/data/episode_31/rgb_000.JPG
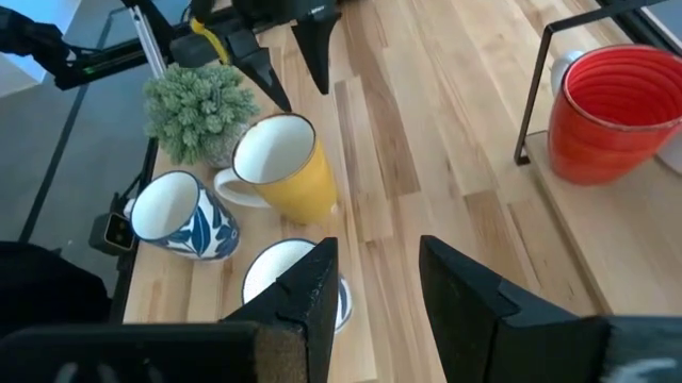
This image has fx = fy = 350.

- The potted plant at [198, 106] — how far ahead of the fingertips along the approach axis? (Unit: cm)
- approximately 34.5 centimetres
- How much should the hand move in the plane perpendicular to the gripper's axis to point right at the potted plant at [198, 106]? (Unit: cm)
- 19.8 centimetres to the left, then 0.5 centimetres up
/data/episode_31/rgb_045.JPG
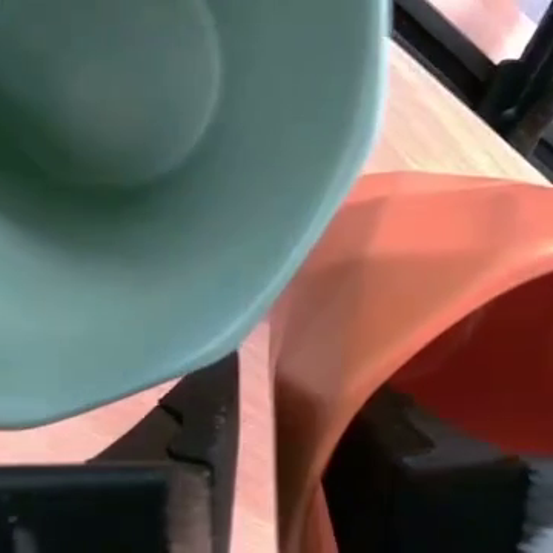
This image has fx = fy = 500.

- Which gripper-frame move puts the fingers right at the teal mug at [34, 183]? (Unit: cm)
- 6.0 centimetres to the left, then 3.4 centimetres up, then 3.1 centimetres forward
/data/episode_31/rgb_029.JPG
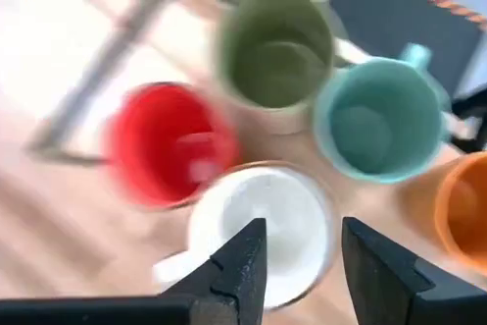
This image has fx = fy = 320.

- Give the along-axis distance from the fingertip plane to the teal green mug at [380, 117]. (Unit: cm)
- approximately 20.6 centimetres
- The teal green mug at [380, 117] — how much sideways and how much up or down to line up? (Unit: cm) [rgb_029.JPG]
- 8.8 centimetres to the right, then 0.3 centimetres up
